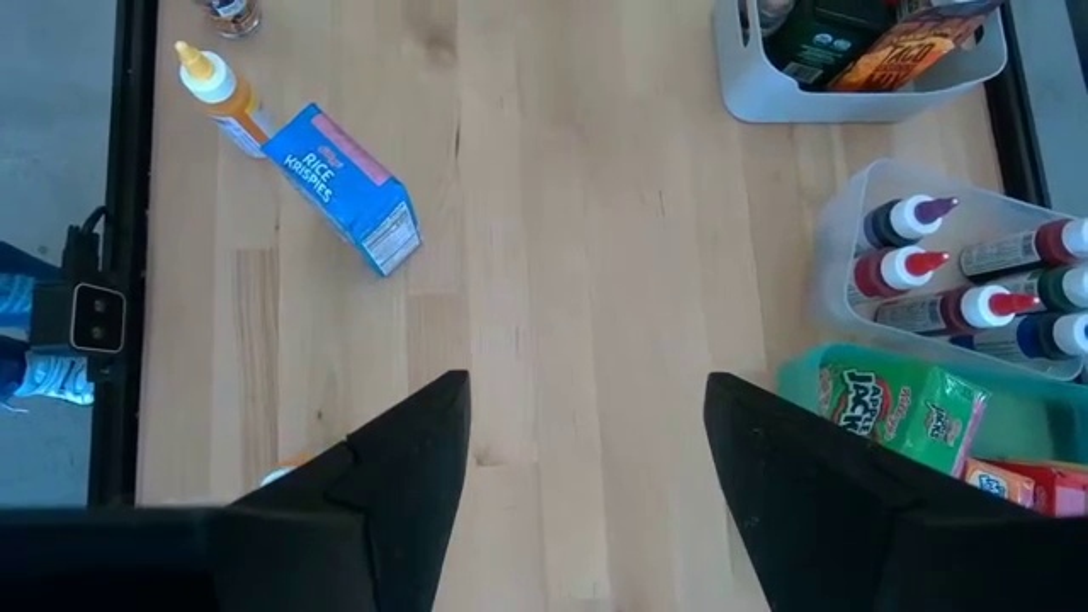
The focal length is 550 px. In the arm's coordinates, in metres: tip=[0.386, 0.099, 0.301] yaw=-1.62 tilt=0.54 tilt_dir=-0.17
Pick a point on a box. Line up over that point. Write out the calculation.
Box: at (349, 186)
Spot straight below the gripper: (524, 401)
Gap right in the picture: about -0.104 m
Gap up in the picture: about 0.115 m
Picture right, in the arm's axes = (cos(yaw), sin(yaw)) = (cos(-1.62), sin(-1.62)) = (-0.049, -0.999)
Picture up, in the arm's axes = (-sin(yaw), cos(yaw)) = (0.999, -0.049)
Move = gap right * picture right + gap up * picture up = -0.104 * (-0.049, -0.999) + 0.115 * (0.999, -0.049) = (0.120, 0.098) m
Target = tip + move = (0.386, 0.099) + (0.120, 0.098) = (0.506, 0.197) m
Length of the move = sqrt(0.120^2 + 0.098^2) = 0.155 m
Lined up before the move (within 0.02 m)? 0.155 >= 0.02, so no
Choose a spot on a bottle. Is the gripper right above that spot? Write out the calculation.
Bottle: at (216, 85)
Spot straight below the gripper: (524, 401)
Gap right in the picture: about -0.197 m
Gap up in the picture: about 0.189 m
Picture right, in the arm's axes = (cos(yaw), sin(yaw)) = (cos(-1.62), sin(-1.62)) = (-0.049, -0.999)
Picture up, in the arm's axes = (-sin(yaw), cos(yaw)) = (0.999, -0.049)
Move = gap right * picture right + gap up * picture up = -0.197 * (-0.049, -0.999) + 0.189 * (0.999, -0.049) = (0.198, 0.188) m
Target = tip + move = (0.386, 0.099) + (0.198, 0.188) = (0.584, 0.287) m
Length of the move = sqrt(0.198^2 + 0.188^2) = 0.273 m
Lined up (within 0.02 m)? 0.273 >= 0.02, so no
